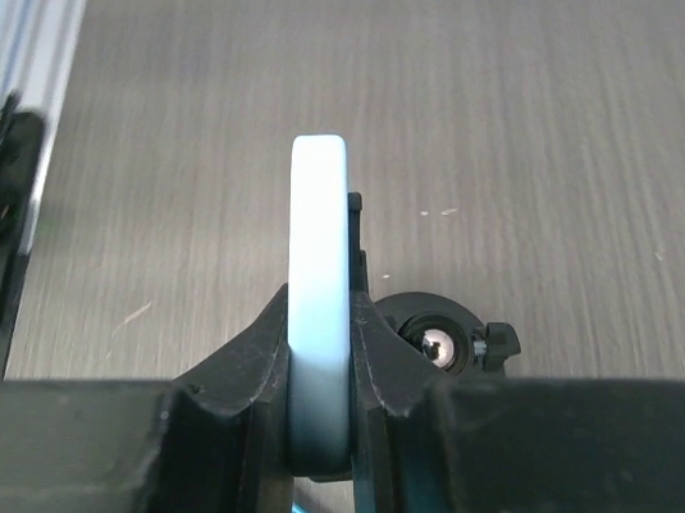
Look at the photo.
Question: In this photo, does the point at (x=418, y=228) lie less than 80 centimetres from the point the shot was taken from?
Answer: yep

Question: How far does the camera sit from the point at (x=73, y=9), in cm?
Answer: Roughly 46.9 centimetres.

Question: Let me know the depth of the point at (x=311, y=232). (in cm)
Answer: 10.3 centimetres.

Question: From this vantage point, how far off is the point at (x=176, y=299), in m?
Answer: That's 0.373 metres.

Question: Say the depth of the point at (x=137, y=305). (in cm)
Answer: It's roughly 37.5 centimetres from the lens.

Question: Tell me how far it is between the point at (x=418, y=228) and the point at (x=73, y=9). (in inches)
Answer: 15.6 inches or so.

